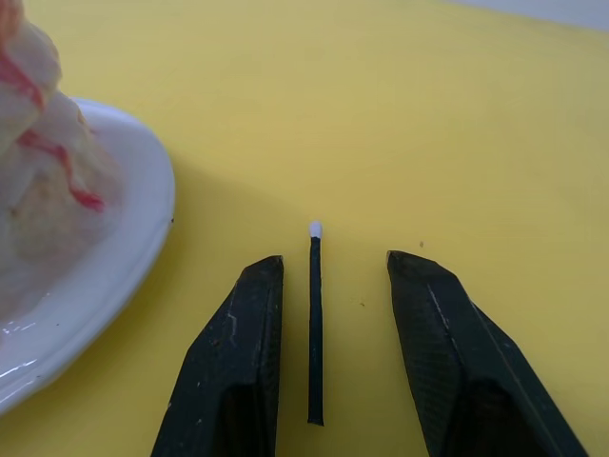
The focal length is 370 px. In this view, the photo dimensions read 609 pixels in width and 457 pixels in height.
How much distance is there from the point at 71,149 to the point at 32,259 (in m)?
0.03

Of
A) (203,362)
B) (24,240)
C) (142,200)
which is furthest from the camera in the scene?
(142,200)

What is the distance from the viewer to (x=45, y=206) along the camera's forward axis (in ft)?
0.28

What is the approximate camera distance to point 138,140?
12.7 cm

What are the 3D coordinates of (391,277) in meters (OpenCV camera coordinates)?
(0.023, 0.013, 0.098)

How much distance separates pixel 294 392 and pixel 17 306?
0.07 m

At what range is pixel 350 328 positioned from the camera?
0.10 m

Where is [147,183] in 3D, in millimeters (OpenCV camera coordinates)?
(-48, -13, 113)

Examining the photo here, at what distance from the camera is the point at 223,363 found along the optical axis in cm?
6.1

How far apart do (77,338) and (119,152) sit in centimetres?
6.5

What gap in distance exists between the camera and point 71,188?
94mm

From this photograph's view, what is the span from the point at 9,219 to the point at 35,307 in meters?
0.02

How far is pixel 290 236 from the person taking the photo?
115 mm

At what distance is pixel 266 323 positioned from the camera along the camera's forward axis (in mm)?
68

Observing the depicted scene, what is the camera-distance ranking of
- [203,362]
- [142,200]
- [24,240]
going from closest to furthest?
[203,362] → [24,240] → [142,200]

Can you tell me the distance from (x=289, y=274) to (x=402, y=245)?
38 millimetres

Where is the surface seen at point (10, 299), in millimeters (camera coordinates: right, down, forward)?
(-65, 16, 81)

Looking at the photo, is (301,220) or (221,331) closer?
(221,331)

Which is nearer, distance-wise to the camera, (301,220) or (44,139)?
(44,139)

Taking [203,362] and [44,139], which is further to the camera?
[44,139]

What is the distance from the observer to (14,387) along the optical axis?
0.242 feet

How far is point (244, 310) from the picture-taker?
7.1 centimetres
